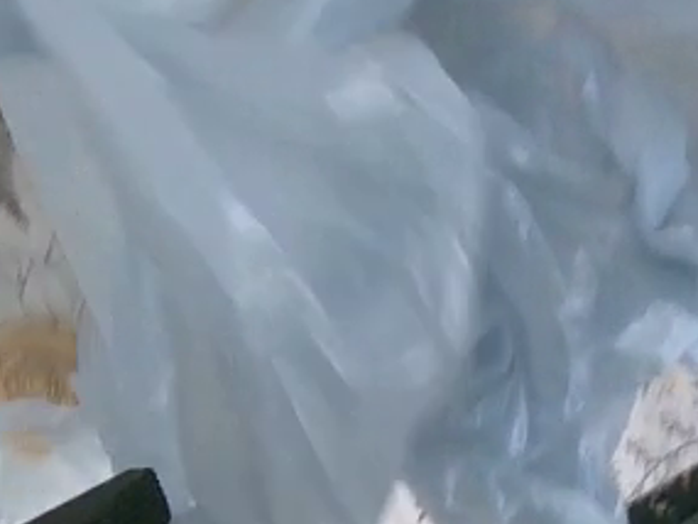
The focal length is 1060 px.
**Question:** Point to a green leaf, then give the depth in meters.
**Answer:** I don't see any green leaf in this image.

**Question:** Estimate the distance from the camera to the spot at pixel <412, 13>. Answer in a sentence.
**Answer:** That's 0.249 metres.

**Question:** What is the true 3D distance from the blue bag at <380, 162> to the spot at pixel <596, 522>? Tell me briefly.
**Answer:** Straight line: 0.112 metres.

